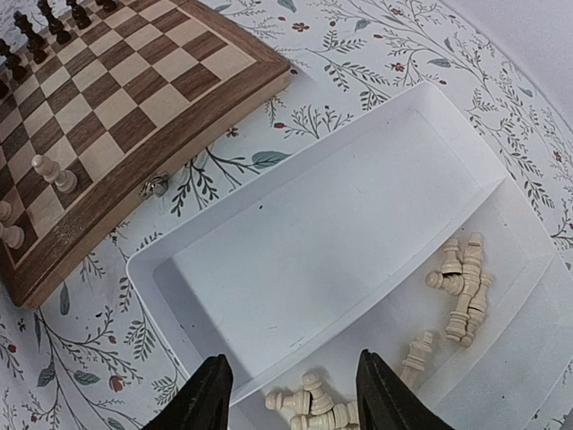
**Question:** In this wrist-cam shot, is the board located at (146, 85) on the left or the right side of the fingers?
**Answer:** Left

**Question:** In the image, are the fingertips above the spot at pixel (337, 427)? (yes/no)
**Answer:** Yes

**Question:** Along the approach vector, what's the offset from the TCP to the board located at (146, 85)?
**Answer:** 174 millimeters

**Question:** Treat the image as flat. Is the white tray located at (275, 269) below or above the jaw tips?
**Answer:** Above

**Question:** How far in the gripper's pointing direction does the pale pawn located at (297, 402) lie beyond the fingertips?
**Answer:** 36 millimeters

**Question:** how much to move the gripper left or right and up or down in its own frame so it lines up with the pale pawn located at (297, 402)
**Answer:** Right by 5 millimeters, then down by 88 millimeters

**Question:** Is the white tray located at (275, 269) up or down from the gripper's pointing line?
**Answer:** Down

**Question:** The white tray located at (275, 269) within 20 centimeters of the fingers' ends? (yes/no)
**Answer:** Yes

